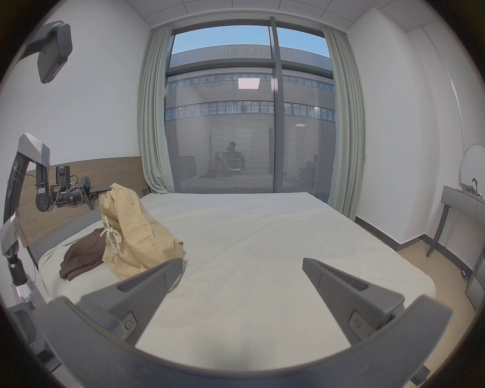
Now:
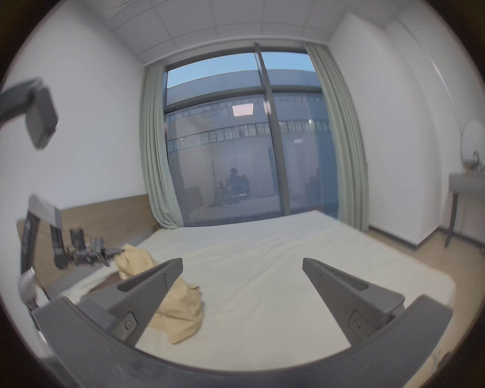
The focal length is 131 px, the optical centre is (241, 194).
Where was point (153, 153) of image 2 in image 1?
[151, 116]
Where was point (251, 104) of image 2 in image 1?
[257, 79]
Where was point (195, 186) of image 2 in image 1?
[190, 155]
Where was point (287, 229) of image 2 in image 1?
[277, 205]
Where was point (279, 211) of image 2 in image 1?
[271, 189]
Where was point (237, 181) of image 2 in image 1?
[233, 156]
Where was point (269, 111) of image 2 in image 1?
[275, 89]
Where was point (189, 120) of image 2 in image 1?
[192, 87]
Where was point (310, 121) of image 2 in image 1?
[316, 107]
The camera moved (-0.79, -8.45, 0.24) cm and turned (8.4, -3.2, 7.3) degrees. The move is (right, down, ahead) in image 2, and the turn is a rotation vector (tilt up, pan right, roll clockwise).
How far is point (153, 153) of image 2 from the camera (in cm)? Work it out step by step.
Match in image 1: (151, 116)
Lens distortion: too large to triangulate
Estimated depth ≈ 132.7 cm
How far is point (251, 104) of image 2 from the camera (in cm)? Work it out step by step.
Match in image 1: (257, 79)
Lens distortion: too large to triangulate
Estimated depth ≈ 145.3 cm
